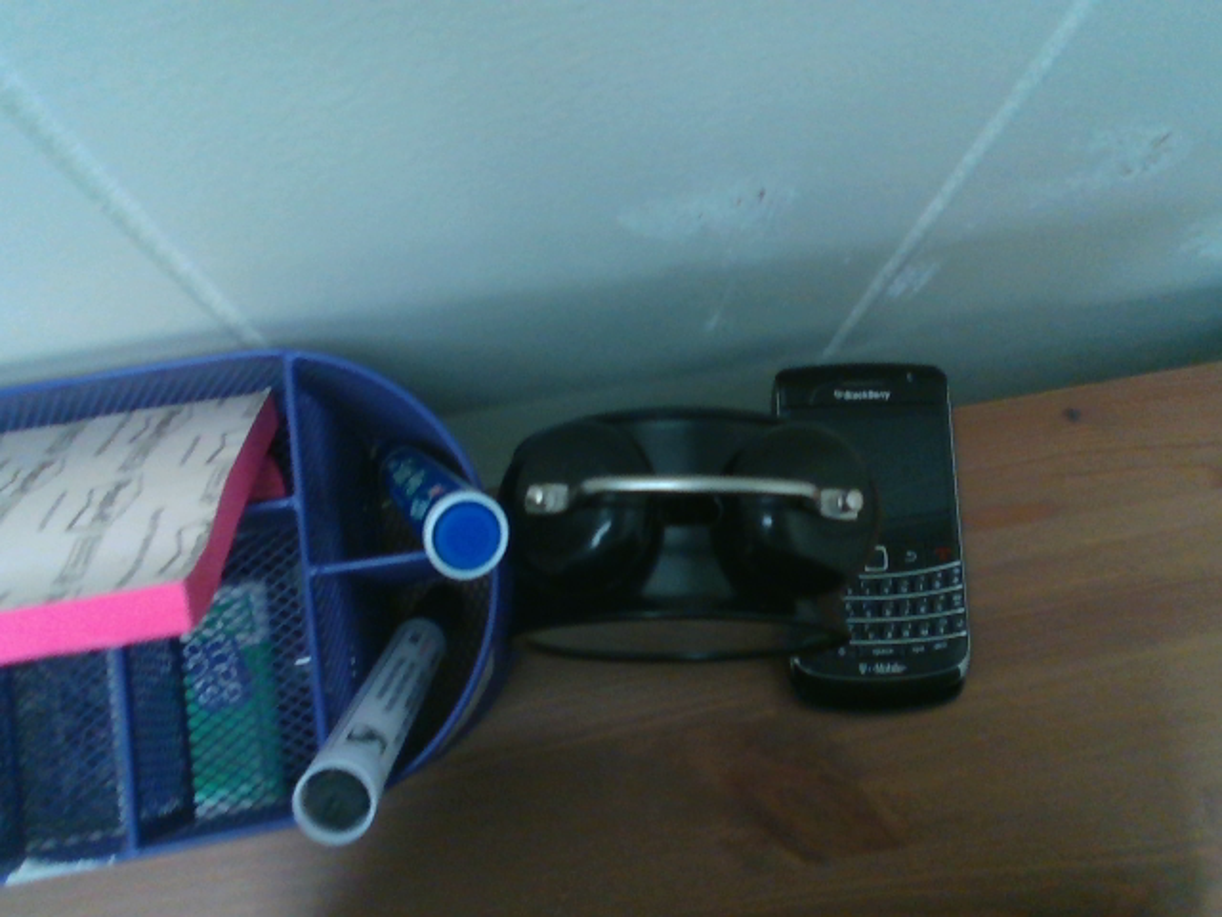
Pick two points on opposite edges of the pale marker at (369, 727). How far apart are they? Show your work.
Real size ~ 1.5 cm
Opposite edges: (343, 715), (404, 745)
Size in pixels = sqrt((404 - 343)**2 + (745 - 715)**2) = 68 px
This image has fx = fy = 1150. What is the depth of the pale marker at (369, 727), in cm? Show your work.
Depth = focal length * real size / size in pixels = 1150 * 1.5 / 68 = 25.4 cm
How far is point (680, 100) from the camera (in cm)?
21.7
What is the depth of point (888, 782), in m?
0.366
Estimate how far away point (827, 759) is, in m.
0.367
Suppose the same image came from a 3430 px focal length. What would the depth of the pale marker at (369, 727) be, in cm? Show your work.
Depth = focal length * real size / size in pixels = 3430 * 1.5 / 68 = 75.7 cm
